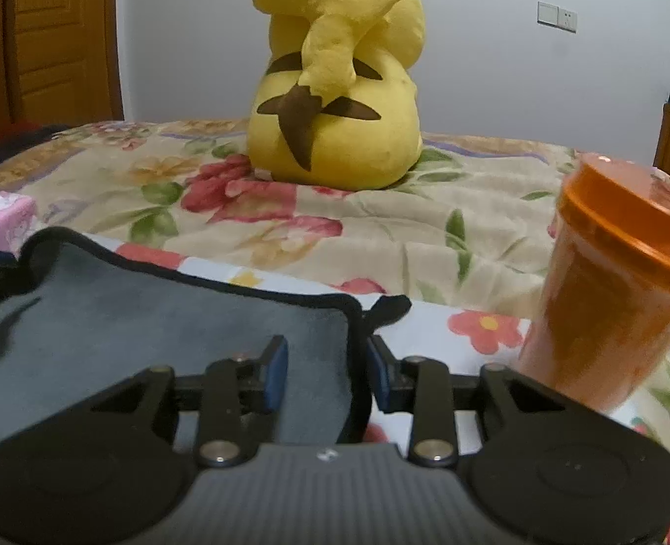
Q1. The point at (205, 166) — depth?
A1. 53.1 cm

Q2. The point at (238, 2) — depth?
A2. 116.9 cm

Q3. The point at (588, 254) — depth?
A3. 10.1 cm

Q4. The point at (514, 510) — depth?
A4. 4.0 cm

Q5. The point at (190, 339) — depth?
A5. 18.6 cm

